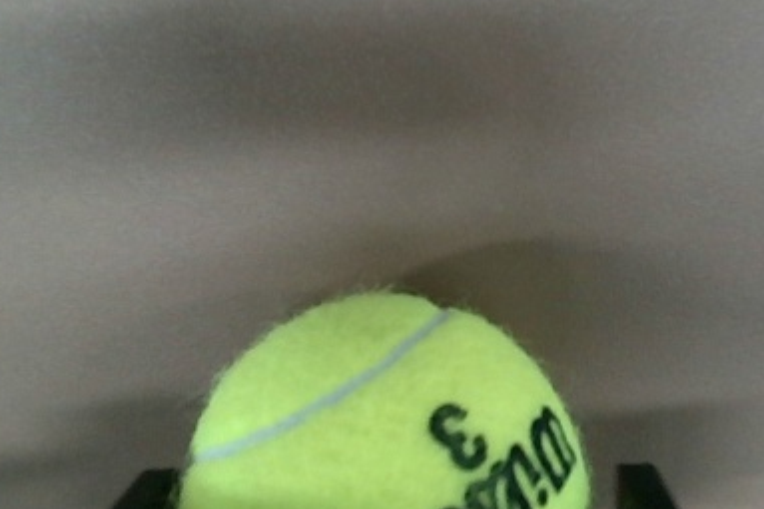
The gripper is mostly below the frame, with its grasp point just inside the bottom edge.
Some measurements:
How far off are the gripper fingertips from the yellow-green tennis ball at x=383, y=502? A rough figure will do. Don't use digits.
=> fifty-four millimetres
